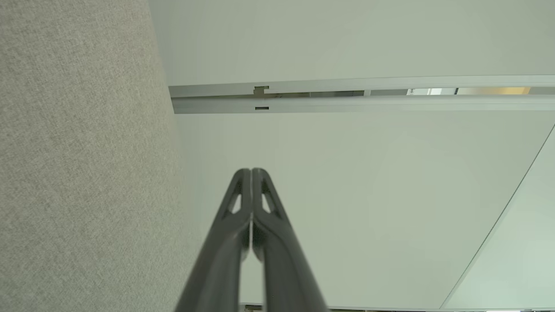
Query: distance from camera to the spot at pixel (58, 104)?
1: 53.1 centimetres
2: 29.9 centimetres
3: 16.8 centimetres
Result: 3
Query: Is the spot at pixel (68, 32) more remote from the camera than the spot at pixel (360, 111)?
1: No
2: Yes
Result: 1
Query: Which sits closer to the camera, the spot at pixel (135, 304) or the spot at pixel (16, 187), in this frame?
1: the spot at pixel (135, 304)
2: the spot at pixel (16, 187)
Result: 2
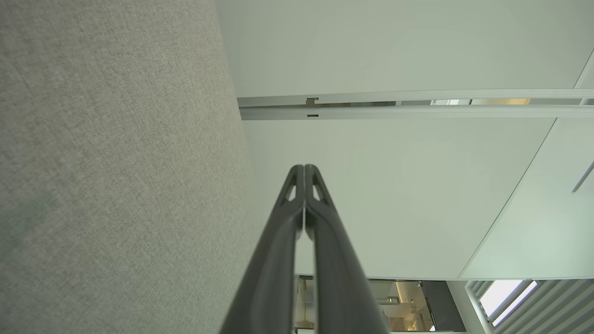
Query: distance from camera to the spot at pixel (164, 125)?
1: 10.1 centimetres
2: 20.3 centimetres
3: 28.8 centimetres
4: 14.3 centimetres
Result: 2
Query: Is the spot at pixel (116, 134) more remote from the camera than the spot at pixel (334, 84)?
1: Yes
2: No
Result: 2
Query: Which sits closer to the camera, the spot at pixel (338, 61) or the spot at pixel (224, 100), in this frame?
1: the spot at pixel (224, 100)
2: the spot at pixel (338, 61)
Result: 1
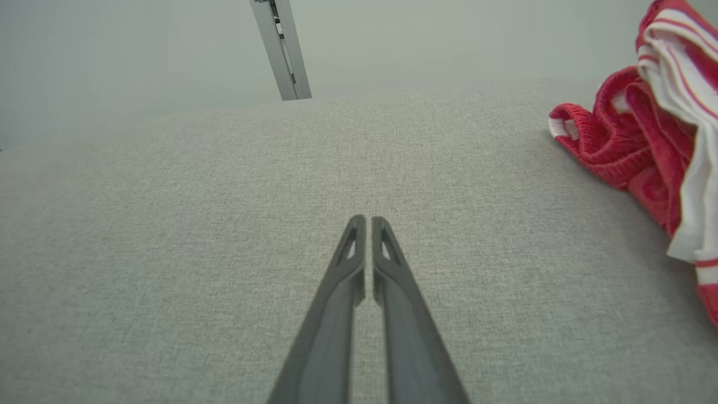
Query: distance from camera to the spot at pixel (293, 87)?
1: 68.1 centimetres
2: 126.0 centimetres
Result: 1
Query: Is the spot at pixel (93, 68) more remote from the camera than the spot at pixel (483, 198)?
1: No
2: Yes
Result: 2
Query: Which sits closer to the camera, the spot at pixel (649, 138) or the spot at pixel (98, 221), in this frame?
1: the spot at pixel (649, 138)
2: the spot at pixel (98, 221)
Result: 1
